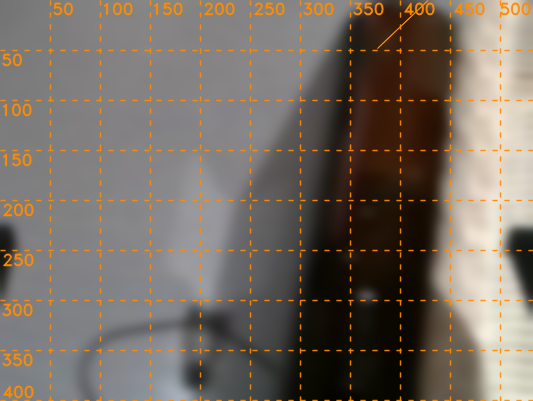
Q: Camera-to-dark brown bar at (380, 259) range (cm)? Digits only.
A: 21.7
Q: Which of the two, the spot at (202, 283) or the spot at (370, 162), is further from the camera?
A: spot at (202, 283)
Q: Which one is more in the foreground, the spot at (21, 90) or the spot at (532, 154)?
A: spot at (532, 154)
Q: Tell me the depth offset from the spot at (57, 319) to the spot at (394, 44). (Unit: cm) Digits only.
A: -31.6
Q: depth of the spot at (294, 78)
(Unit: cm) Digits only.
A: 65.2
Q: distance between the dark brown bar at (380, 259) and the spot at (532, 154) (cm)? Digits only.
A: 8.2
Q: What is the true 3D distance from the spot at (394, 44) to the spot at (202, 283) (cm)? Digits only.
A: 38.2
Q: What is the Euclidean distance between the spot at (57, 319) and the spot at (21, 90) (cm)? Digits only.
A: 26.9
